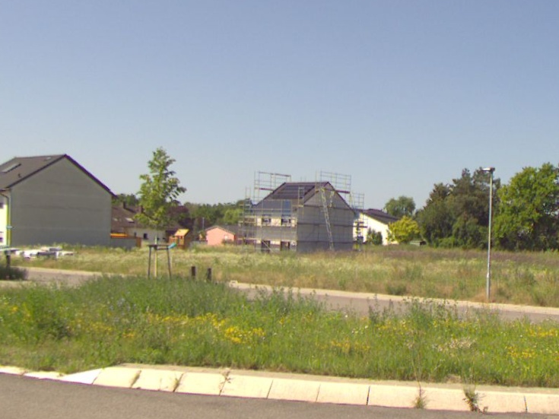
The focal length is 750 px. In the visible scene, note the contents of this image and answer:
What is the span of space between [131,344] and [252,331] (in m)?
1.53

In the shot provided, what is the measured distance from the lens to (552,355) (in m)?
7.89

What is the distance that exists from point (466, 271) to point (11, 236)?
43485 millimetres

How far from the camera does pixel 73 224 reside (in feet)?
224

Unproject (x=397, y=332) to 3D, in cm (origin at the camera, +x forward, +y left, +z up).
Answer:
(931, -148, -148)

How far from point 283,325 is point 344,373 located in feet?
7.72

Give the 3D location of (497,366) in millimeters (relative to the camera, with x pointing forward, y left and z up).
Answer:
(7681, -2269, -1570)

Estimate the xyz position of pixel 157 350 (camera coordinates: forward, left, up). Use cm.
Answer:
(870, 139, -157)

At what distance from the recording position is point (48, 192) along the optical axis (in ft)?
218

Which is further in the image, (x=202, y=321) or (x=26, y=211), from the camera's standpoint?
(x=26, y=211)

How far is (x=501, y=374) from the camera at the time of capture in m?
7.63

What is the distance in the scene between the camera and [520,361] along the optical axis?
8001 millimetres

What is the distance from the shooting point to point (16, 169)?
67577 millimetres

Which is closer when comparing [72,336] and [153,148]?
[72,336]

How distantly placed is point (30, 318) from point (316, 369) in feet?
15.7

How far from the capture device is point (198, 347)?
346 inches

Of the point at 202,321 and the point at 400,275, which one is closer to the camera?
the point at 202,321

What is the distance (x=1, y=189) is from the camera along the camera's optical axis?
63514mm

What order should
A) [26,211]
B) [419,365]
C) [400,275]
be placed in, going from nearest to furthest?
[419,365] → [400,275] → [26,211]

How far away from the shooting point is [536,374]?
301 inches

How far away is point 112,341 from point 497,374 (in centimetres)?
495

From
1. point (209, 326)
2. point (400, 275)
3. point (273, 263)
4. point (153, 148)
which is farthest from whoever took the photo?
point (273, 263)

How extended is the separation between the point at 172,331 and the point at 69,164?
60890mm
